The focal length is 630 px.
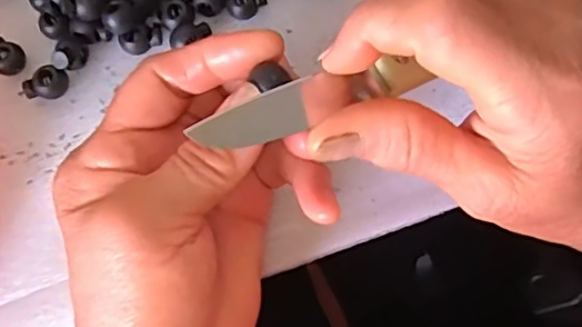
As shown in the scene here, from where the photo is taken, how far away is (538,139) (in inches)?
7.28

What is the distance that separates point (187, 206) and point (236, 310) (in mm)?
47

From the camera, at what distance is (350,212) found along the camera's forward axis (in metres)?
0.27

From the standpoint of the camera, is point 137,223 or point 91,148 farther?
point 91,148

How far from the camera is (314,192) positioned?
0.23 m

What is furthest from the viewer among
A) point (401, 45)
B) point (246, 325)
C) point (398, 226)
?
point (398, 226)

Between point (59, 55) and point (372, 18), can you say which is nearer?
point (372, 18)

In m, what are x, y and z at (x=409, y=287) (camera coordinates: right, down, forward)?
(0.085, 0.089, 0.461)

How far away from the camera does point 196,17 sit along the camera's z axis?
0.978ft

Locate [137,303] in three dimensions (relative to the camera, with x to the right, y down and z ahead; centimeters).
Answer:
(-4.8, 4.3, 20.1)

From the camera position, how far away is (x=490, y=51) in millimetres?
176

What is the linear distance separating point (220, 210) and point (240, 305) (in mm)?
36

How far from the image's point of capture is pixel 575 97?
17.8 cm

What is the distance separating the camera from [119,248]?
199mm

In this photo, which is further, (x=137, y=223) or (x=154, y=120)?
(x=154, y=120)

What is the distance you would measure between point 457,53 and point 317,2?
0.14 m

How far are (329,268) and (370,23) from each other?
308 millimetres

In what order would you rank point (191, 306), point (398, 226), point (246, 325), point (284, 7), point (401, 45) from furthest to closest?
point (284, 7)
point (398, 226)
point (246, 325)
point (191, 306)
point (401, 45)

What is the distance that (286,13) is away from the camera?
30.0cm

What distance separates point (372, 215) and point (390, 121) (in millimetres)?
76

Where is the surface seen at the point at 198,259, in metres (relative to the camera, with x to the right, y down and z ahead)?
(-0.030, 0.031, 0.208)

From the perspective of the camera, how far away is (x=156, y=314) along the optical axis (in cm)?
20.2

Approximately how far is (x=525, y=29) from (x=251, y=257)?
0.13 m
